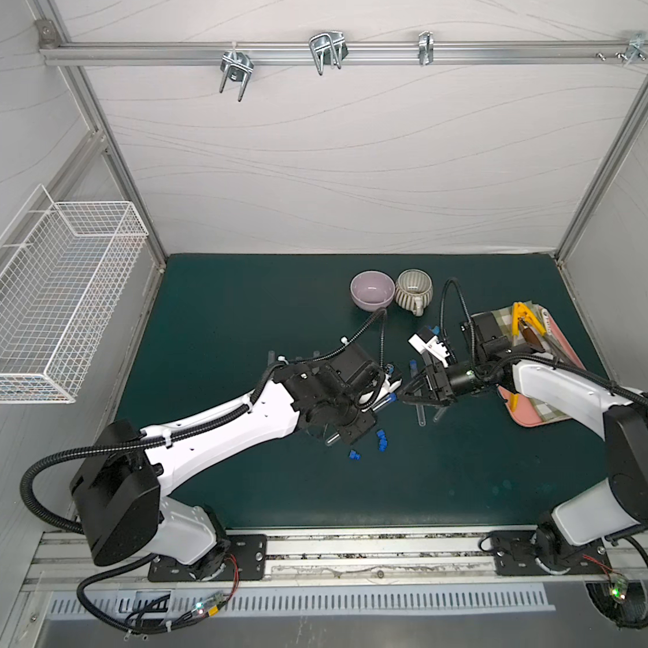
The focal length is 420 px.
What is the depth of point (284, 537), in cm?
78.1
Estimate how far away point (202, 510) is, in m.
0.658
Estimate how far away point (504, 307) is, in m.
1.097
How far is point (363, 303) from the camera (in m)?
1.062
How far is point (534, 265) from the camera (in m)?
1.248
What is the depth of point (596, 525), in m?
0.578
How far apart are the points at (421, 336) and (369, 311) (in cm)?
28.3
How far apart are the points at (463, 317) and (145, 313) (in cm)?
87.2
